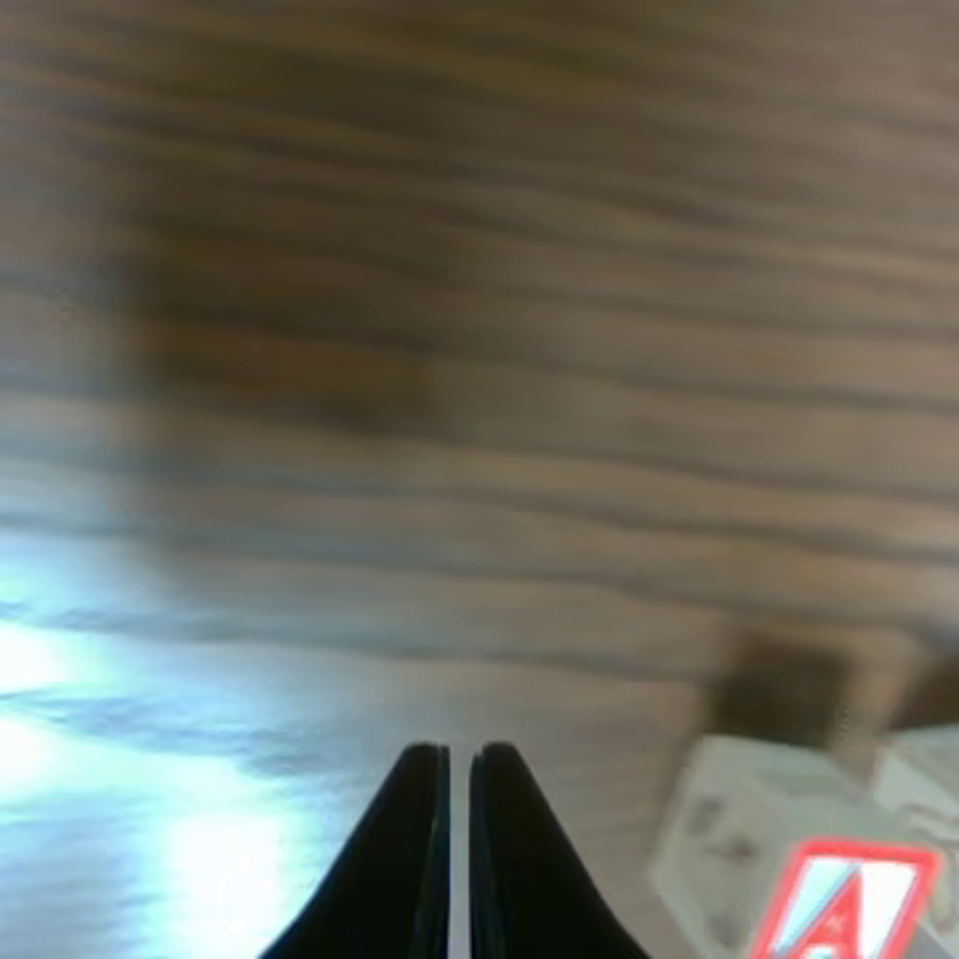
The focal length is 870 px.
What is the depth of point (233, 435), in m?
0.123
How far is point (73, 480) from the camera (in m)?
0.119
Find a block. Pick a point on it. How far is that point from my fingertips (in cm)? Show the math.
Where the fingertips would meet: at (445, 788), depth ≈ 9.5 cm
Block: at (787, 869), depth ≈ 13.0 cm
Ahead = object depth - fingertip depth = 13.0 - 9.5 = 3.5 cm
Right of the fingertips ≈ 5.1 cm
Down from the fingertips ≈ 2.5 cm
Straight-line distance = sqrt(ahead^2 + right^2 + down^2) = sqrt(3.5^2 + 5.1^2 + 2.5^2) = 6.7 cm
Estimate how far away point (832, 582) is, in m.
0.156
